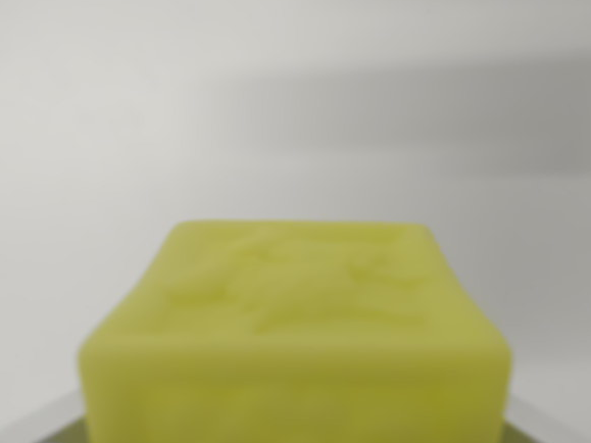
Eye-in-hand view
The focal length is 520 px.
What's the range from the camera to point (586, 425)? Point (586, 425) has a depth from the camera of 13.9 inches.
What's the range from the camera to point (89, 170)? Point (89, 170) has a depth from the camera of 12.2 inches.
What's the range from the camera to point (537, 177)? Point (537, 177) has a depth from the camera of 12.0 inches.
